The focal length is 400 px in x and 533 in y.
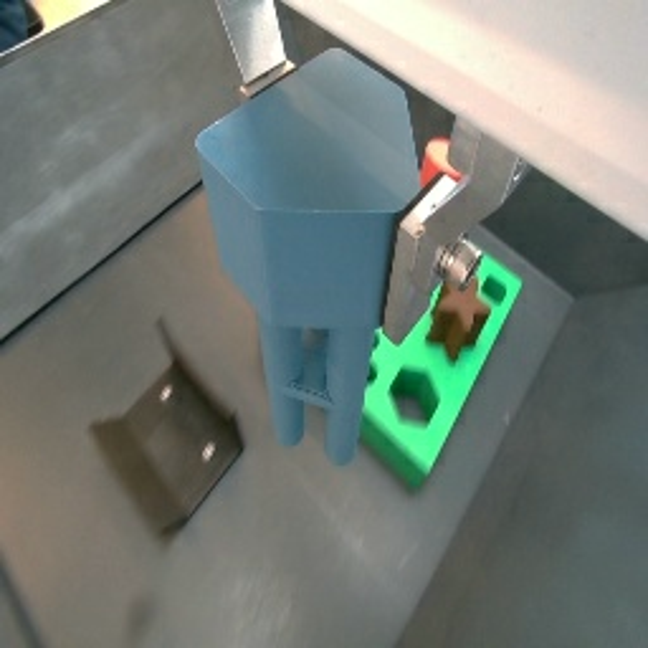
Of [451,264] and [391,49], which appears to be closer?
[391,49]

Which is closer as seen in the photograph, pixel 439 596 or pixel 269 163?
pixel 269 163

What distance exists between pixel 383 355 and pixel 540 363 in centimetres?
21.5

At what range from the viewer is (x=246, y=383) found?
468 millimetres

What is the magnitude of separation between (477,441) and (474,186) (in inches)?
15.60

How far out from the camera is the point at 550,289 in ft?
1.76

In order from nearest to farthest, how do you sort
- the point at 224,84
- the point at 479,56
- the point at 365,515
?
the point at 479,56 → the point at 365,515 → the point at 224,84

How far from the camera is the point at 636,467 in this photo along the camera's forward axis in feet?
1.09

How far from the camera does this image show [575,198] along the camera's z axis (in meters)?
0.49

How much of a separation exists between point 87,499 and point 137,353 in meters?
0.14

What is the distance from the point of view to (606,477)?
344 mm

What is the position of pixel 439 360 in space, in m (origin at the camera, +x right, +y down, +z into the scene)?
(0.133, 0.030, 0.430)

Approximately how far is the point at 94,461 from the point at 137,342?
115 mm

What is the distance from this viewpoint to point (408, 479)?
1.363 feet

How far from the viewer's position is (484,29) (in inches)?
2.59

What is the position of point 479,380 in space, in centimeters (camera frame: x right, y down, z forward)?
(19.7, 5.2, 47.7)

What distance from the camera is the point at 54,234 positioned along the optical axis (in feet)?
1.65

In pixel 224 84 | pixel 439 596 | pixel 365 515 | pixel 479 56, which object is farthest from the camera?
pixel 224 84

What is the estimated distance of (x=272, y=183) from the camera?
0.12 m

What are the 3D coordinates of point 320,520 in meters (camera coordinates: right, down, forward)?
(0.004, 0.152, 0.406)

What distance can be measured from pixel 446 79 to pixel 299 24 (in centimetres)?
68.7

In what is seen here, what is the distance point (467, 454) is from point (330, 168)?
38.9 centimetres

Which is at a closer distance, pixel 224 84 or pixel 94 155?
pixel 94 155
